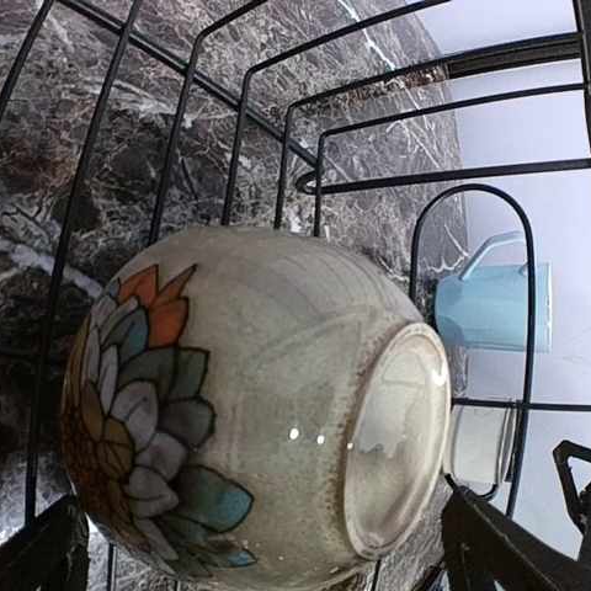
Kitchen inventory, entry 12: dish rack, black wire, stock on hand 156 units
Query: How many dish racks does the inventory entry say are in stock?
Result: The entry lists 156 units in stock.
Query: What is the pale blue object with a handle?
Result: It is a mug.
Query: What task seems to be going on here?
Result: Handling dishes in a drying rack
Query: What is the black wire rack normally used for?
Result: Holding and drying dishes
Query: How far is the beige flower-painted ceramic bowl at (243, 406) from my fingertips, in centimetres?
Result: 4 centimeters.
